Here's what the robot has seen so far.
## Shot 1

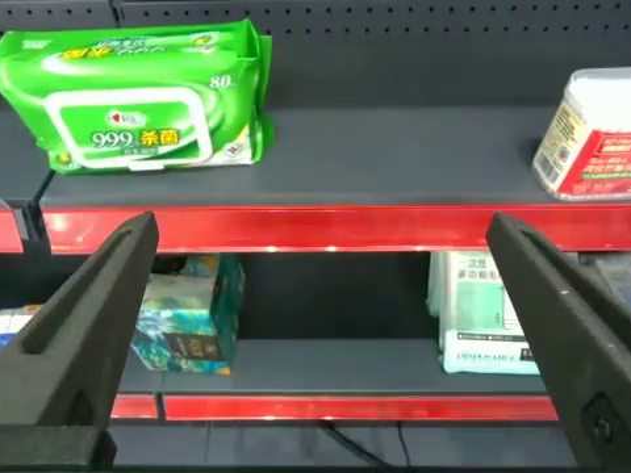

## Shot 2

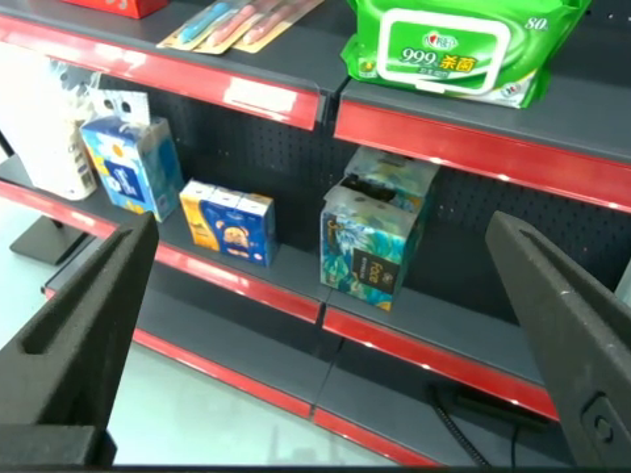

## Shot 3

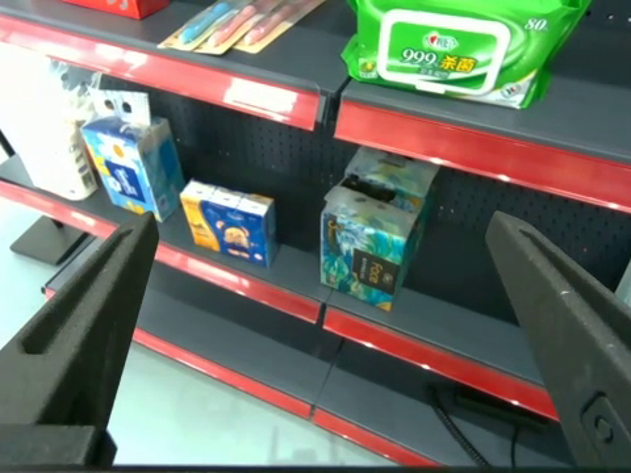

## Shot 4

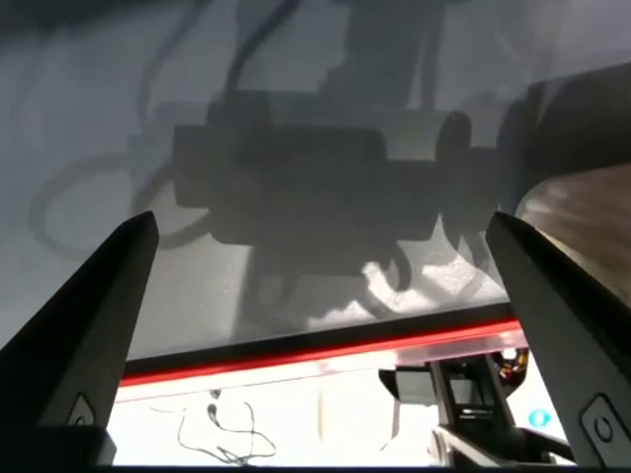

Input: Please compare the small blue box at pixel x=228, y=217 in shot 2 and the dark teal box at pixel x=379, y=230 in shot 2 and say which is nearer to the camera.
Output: dark teal box
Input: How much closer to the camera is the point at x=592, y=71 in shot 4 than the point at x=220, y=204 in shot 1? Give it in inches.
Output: 7.6
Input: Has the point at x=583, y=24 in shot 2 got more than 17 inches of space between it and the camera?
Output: yes
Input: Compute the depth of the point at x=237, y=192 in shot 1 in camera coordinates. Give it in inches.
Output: 13.6
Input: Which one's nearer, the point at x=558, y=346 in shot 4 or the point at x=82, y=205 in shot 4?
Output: point at x=558, y=346 in shot 4
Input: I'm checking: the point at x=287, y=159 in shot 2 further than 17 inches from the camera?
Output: yes
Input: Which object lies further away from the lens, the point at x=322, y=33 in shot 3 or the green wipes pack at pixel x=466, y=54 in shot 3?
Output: point at x=322, y=33 in shot 3
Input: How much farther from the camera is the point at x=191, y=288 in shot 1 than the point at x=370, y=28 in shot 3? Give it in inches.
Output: 4.2
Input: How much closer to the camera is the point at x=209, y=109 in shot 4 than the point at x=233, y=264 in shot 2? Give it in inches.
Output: 24.5
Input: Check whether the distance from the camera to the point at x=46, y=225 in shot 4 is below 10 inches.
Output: yes
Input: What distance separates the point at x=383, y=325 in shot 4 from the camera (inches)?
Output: 7.0
